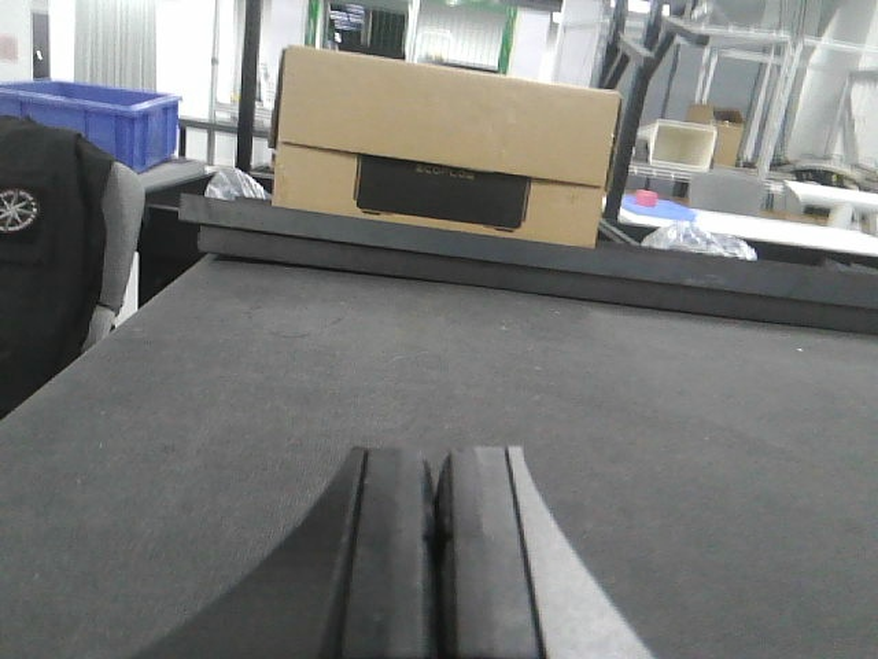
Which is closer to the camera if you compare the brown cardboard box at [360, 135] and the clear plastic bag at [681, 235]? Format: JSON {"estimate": "brown cardboard box"}
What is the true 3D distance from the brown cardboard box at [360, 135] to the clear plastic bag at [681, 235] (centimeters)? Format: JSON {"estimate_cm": 101.2}
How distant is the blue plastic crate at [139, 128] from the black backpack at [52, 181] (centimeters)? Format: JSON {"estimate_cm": 44.7}
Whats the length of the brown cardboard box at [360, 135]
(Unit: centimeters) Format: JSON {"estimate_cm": 44.1}
